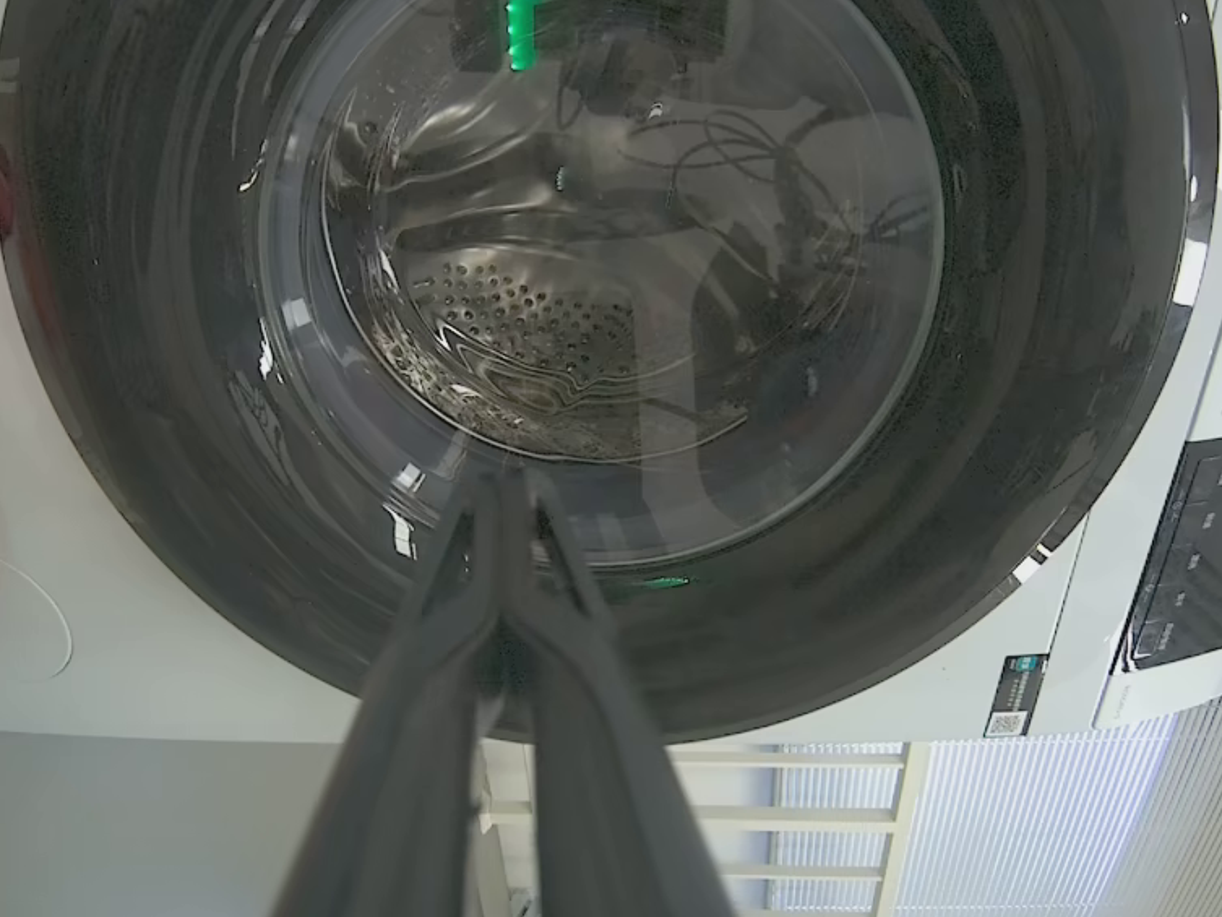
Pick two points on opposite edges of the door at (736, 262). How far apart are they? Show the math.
True size ≈ 42.6 cm
Edge pixels: (20, 262), (1175, 262)
Size in the image = 1175 − 20 = 1155 px
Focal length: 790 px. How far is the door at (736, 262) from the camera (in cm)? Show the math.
Depth = focal length × true size / size in the image = 790 × 42.6 / 1155 = 29.1 cm
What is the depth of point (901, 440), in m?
0.330
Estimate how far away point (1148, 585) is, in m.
0.383
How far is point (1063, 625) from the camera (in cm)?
39.5
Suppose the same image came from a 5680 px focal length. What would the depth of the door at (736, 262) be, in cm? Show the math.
Depth = focal length × true size / size in the image = 5680 × 42.6 / 1155 = 209.5 cm
